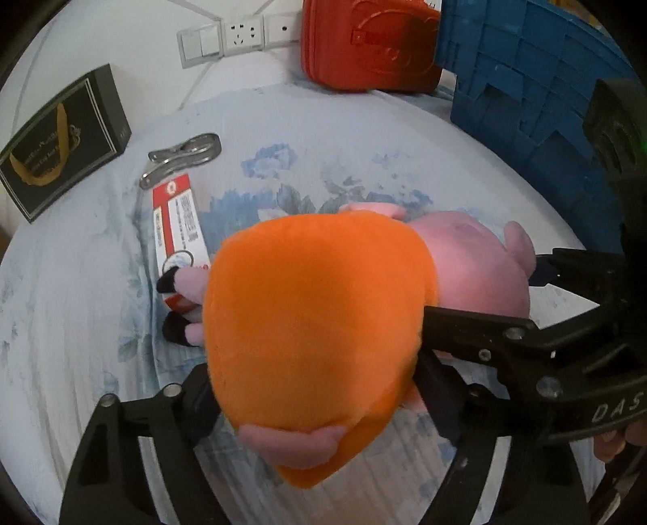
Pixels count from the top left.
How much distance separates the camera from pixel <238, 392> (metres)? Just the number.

0.068

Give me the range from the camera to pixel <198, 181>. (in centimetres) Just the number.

22.4

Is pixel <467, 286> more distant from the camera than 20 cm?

No.

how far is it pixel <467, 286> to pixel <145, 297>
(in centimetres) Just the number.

20.9

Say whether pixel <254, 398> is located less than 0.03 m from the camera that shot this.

No.

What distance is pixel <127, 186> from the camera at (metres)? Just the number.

0.226

